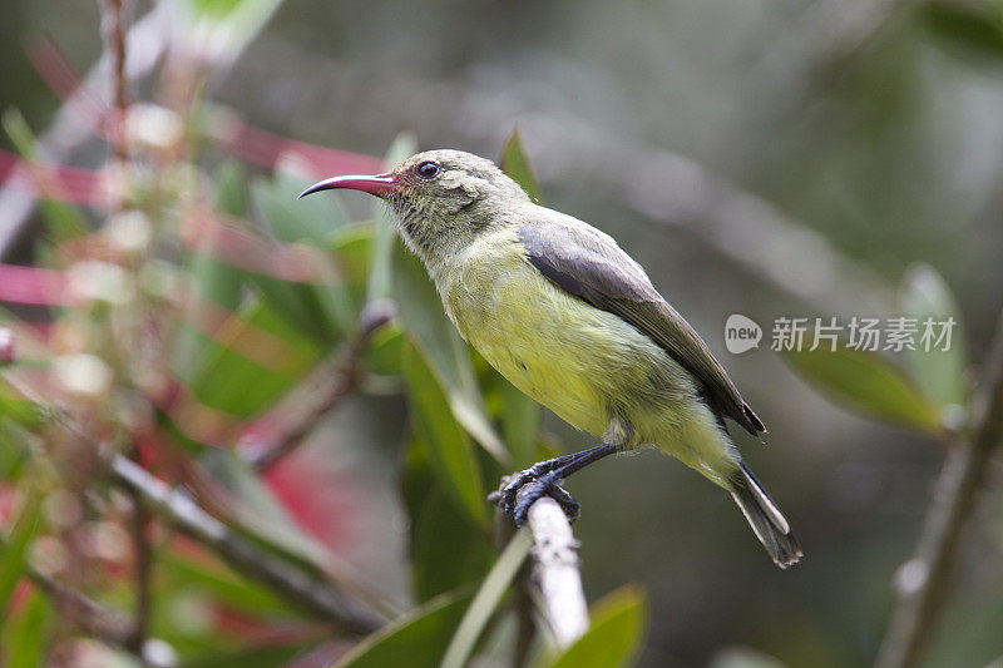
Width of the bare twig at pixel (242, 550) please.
6 mm
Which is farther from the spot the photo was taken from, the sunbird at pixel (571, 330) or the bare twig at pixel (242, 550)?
the bare twig
